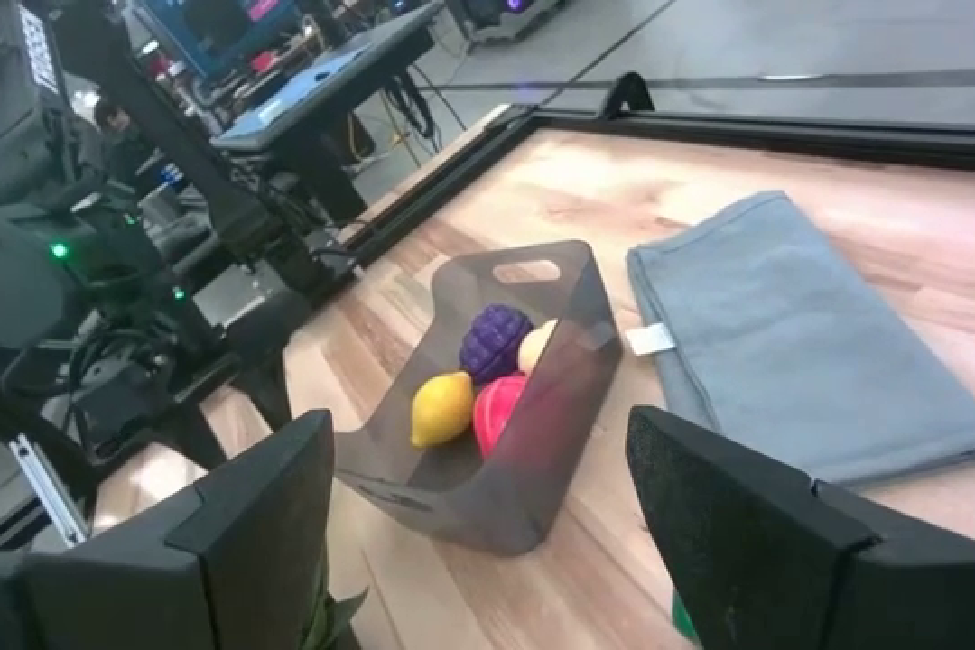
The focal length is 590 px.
Measured from the fingertips, the yellow lemon at <443, 403> is 30.1 cm away.
